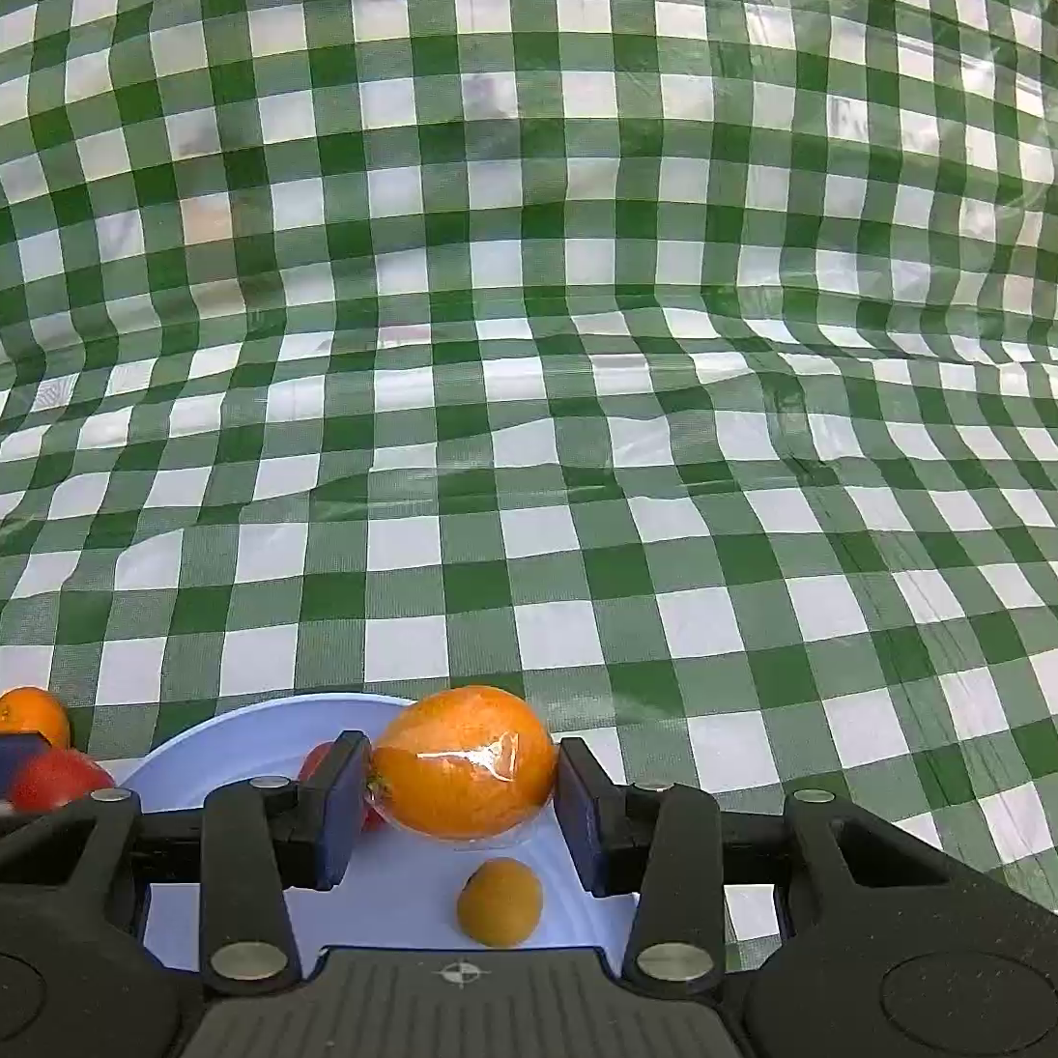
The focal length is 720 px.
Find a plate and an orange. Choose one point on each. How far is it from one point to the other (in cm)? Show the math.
Plate: pixel (402, 882), depth ~ 22.8 cm
Orange: pixel (467, 760), depth ~ 13.2 cm
Difference in the image plane ~ 7.1 cm
Depth difference = 22.8 - 13.2 = 9.6 cm
Straight-line distance = sqrt(difference in the image plane**2 + depth difference**2) = sqrt(7.1**2 + 9.6**2) = 11.9 cm
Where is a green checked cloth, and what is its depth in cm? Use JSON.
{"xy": [719, 346], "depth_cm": 41.8}
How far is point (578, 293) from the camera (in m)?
0.456
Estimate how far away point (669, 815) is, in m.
0.089
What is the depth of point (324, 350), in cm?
43.1
